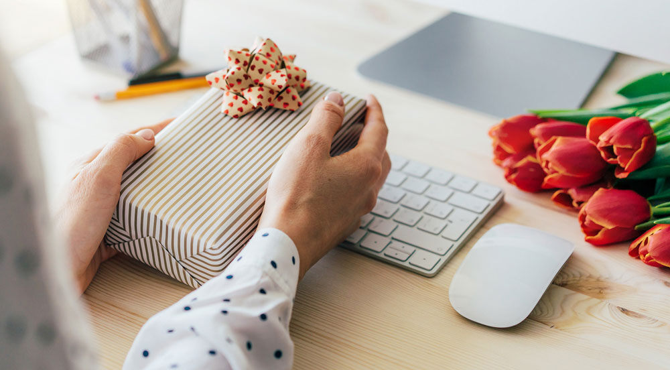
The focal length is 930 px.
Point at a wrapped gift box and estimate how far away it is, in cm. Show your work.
Location: (210, 183)
Opposite edges: (123, 252), (332, 89)
Apparent span = sqrt((332 - 123)**2 + (252 - 89)**2) = 265 px
Physical span ~ 19.2 cm
Distance from the camera = focal length * physical span / apparent span = 930 * 19.2 / 265 = 67.4 cm
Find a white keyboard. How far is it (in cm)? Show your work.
Location: (423, 216)
Opposite edges: (345, 247), (496, 187)
Apparent span = sqrt((496 - 345)**2 + (247 - 187)**2) = 162 px
Physical span ~ 13.1 cm
Distance from the camera = focal length * physical span / apparent span = 930 * 13.1 / 162 = 75.2 cm
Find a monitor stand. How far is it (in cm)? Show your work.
Location: (491, 67)
Opposite edges: (360, 65), (601, 73)
Apparent span = sqrt((601 - 360)**2 + (73 - 65)**2) = 241 px
Physical span ~ 25.2 cm
Distance from the camera = focal length * physical span / apparent span = 930 * 25.2 / 241 = 97.2 cm
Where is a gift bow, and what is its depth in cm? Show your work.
Location: (258, 79)
Opposite edges: (209, 83), (305, 76)
Apparent span = sqrt((305 - 209)**2 + (83 - 76)**2) = 96 px
Physical span ~ 7.7 cm
Distance from the camera = focal length * physical span / apparent span = 930 * 7.7 / 96 = 74.6 cm
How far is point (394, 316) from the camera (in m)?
0.665
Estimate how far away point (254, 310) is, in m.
0.588
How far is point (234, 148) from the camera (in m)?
0.704
